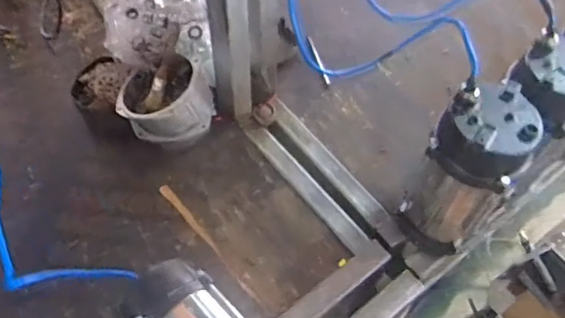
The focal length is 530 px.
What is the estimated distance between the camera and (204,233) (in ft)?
2.701

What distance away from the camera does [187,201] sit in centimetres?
85.4

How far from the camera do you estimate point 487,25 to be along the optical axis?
3.562 ft

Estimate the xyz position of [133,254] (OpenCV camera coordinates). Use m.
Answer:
(-0.227, 0.145, 0.810)

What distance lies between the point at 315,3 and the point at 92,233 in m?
0.637

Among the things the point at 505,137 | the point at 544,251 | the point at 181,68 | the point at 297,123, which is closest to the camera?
the point at 505,137

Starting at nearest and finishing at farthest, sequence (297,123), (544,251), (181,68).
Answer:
(544,251)
(181,68)
(297,123)

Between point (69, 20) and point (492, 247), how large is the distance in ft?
4.292

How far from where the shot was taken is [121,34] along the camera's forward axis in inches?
33.91

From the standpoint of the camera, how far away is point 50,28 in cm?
102.2

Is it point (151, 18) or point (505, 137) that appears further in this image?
point (151, 18)

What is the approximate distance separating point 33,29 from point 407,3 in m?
0.747

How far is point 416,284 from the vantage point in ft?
2.553

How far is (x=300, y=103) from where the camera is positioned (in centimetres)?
96.7

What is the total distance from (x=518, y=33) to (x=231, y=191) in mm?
657

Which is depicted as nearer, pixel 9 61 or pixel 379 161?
pixel 379 161

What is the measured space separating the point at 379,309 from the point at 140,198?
41.9 centimetres

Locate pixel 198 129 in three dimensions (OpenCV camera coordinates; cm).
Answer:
(-13.4, -4.7, 84.5)

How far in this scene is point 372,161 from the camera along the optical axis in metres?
0.887

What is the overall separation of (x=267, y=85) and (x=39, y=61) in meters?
0.444

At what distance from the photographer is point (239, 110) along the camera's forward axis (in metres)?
0.888

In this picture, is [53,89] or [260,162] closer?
[260,162]

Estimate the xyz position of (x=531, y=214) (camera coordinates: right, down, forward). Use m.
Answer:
(0.799, 0.179, 1.705)
